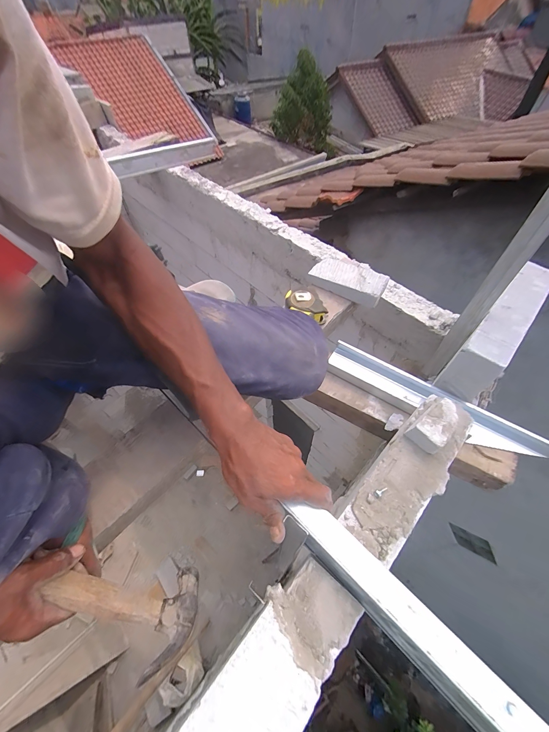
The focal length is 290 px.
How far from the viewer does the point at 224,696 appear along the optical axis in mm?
239

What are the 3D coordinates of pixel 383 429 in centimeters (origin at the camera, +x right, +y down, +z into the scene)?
(22.8, 13.2, 60.7)

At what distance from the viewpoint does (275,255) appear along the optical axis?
1182mm

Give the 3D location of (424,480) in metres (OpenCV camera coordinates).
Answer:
(0.199, 0.151, 0.386)

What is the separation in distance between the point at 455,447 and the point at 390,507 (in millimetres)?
136

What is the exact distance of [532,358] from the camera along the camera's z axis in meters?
1.458

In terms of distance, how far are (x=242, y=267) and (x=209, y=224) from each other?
269mm

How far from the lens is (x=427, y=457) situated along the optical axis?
15.85 inches

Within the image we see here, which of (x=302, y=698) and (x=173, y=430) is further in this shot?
(x=173, y=430)

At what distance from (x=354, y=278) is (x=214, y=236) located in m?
1.039

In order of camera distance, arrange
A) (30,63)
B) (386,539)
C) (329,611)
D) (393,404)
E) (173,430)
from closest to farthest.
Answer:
(30,63) < (329,611) < (386,539) < (173,430) < (393,404)

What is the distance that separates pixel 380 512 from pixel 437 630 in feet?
0.371

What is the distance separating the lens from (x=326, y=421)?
168.8 centimetres

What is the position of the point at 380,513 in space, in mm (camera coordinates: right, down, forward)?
(132, 184, 363)

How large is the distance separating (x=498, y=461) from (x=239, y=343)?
0.542 m

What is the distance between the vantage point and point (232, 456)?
32.5cm

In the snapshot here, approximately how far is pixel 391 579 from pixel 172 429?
38.8 cm

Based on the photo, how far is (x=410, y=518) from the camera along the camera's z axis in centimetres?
36.2

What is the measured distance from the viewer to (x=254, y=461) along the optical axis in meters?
0.324

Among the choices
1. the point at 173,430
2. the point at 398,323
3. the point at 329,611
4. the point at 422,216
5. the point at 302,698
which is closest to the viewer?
the point at 302,698

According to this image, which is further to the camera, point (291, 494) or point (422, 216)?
point (422, 216)

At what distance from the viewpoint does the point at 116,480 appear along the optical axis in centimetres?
47.3

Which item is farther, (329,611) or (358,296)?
(358,296)
